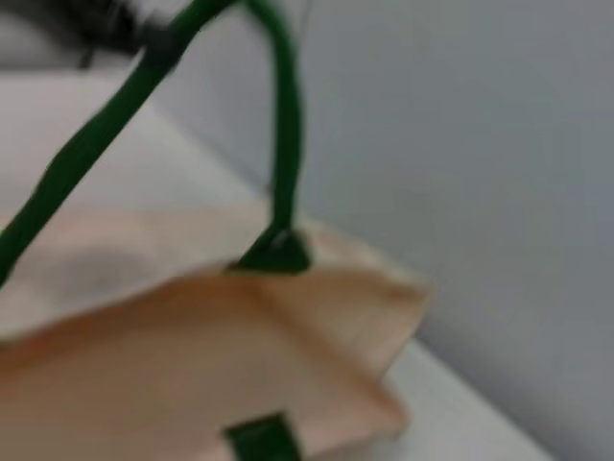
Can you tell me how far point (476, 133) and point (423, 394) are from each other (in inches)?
7.23

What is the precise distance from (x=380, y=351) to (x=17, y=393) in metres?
0.217

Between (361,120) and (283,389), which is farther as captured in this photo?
(361,120)

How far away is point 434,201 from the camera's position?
1.488 ft

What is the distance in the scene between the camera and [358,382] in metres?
0.366

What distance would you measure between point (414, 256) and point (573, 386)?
145mm

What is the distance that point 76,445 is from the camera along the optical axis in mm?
290

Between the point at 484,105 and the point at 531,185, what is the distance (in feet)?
0.209

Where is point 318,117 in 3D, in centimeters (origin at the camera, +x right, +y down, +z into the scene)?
(0.5, -9.9, 50.2)

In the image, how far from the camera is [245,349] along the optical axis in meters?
0.365

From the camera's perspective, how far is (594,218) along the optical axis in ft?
1.218

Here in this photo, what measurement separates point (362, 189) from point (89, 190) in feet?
0.736

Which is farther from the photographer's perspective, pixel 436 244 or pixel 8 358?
pixel 436 244

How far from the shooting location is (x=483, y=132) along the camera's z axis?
0.408 m

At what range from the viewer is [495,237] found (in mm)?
420

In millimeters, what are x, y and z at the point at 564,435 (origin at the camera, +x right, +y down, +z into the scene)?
(178, 144, 415)

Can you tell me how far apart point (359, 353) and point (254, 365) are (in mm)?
73

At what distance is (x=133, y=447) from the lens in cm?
29.6

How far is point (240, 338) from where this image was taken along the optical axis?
14.59 inches

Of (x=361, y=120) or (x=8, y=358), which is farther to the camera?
(x=361, y=120)

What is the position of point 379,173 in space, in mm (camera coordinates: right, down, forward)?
(54, -48, 478)
